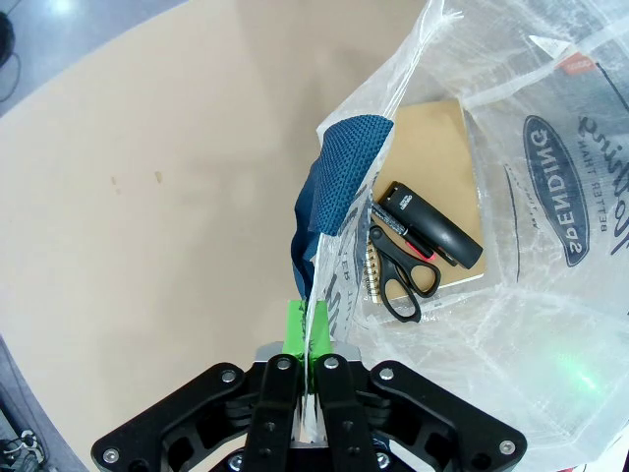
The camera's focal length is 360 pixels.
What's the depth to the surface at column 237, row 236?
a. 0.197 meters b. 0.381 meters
b.
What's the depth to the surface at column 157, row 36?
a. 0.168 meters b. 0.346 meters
b.
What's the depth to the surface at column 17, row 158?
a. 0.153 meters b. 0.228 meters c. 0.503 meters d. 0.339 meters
d.
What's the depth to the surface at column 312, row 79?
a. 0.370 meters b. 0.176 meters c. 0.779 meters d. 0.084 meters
a.
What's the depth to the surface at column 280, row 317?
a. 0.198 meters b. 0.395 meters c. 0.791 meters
b.
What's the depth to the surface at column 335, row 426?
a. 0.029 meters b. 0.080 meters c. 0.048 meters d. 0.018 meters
b.
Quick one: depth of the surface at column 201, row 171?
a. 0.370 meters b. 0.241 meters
a.
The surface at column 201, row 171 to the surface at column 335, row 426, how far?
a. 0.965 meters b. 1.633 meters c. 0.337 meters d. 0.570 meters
c.
